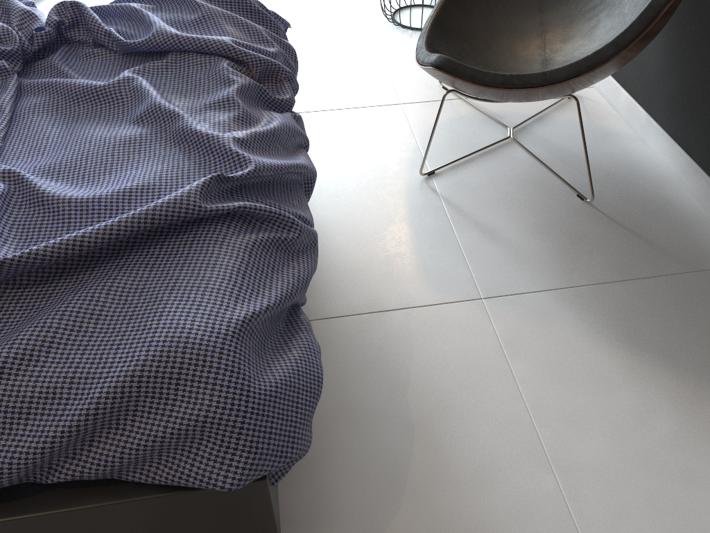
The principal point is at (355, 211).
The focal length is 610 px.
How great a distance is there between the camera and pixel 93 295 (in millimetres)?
1083

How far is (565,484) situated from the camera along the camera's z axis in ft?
4.43

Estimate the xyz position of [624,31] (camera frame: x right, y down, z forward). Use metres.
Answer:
(0.76, -0.51, 1.72)

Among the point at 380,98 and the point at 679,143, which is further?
the point at 380,98

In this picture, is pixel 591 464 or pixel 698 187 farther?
pixel 698 187

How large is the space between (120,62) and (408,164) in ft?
3.38

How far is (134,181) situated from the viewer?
51.2 inches

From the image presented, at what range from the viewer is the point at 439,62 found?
1881 mm

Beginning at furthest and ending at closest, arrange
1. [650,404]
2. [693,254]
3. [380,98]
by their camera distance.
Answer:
[380,98] → [693,254] → [650,404]

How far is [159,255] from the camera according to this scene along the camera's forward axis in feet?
3.80

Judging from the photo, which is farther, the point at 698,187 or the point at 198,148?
the point at 698,187

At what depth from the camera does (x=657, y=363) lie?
62.4 inches

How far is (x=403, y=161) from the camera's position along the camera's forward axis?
7.39ft

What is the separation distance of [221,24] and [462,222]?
960 millimetres

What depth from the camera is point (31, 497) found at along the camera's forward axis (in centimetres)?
100

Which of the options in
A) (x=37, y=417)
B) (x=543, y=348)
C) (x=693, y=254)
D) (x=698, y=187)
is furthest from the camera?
(x=698, y=187)

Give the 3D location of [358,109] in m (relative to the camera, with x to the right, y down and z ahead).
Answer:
(0.01, -0.42, 2.52)

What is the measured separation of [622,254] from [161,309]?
56.1 inches

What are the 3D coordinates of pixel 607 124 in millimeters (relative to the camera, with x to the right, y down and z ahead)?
(1001, -346, 2431)

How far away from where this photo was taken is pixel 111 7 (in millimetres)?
1801

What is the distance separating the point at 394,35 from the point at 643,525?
2.36 m

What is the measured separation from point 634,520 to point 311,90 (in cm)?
195

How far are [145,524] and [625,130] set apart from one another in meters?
2.14
